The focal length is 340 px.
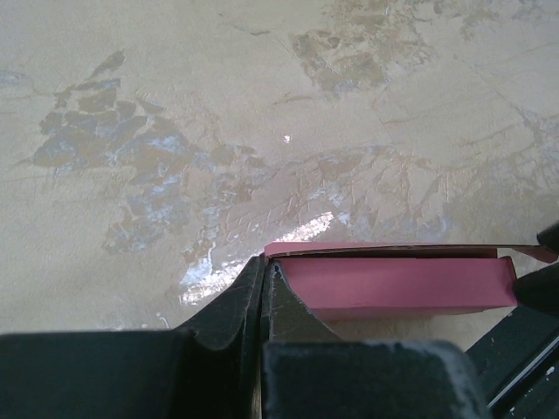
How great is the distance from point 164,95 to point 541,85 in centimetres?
37.1

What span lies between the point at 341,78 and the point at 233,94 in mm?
100

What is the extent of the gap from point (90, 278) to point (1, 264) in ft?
0.175

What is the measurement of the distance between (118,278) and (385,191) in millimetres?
202

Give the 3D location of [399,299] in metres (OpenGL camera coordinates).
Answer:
(0.054, -0.041, -0.159)

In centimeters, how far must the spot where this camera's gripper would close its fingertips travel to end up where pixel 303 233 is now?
10.1

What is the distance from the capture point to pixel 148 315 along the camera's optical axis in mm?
210

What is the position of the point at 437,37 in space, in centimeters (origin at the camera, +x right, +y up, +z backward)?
(15.7, 18.1, -34.9)

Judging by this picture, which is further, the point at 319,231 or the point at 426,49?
the point at 426,49

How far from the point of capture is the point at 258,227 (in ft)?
0.796

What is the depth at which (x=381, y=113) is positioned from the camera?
0.299 meters

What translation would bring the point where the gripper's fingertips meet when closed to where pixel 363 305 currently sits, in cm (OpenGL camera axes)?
(4.4, -1.8, -0.8)

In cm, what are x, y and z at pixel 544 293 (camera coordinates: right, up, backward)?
(11.2, -3.5, -14.6)

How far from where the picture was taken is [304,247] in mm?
154

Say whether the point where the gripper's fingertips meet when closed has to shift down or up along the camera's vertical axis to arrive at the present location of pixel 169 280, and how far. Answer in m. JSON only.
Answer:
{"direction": "down", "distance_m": 0.020}

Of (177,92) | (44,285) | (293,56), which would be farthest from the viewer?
(293,56)

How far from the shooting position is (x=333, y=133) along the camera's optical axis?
0.928 feet

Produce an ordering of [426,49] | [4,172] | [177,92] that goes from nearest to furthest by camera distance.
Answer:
[4,172] → [177,92] → [426,49]

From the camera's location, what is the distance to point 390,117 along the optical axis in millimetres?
299

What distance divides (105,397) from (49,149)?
0.266 metres

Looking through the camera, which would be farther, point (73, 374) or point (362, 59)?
point (362, 59)

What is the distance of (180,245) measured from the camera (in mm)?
229

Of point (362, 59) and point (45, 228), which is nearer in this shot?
point (45, 228)

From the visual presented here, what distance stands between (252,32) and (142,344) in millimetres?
331

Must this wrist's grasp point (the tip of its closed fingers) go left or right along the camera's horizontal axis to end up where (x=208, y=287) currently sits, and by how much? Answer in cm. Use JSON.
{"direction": "left", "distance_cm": 4.2}

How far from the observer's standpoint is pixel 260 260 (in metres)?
0.142

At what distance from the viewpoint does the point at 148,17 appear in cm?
29.9
